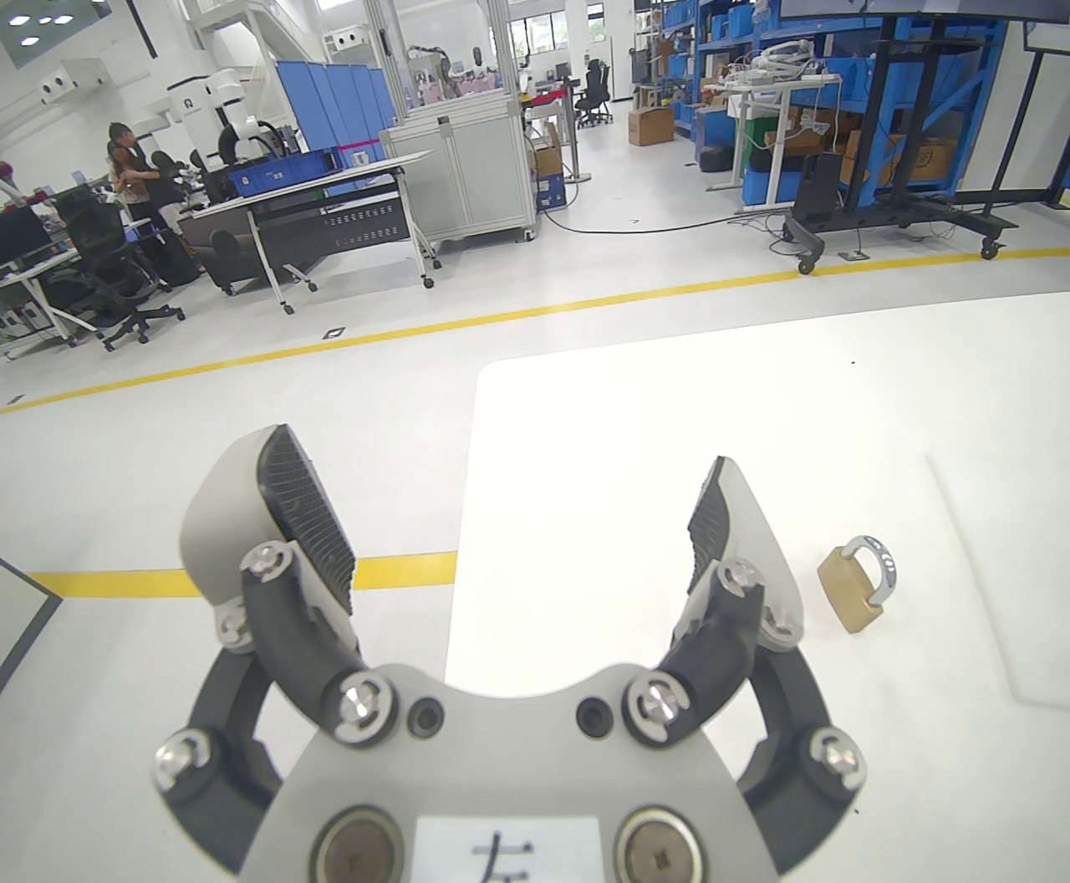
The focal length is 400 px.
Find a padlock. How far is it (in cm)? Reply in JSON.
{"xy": [856, 602], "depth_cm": 23.3}
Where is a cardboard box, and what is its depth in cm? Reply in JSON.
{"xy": [652, 124], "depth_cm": 499.6}
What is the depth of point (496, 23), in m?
2.384
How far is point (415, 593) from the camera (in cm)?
110.2
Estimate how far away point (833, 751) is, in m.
0.061
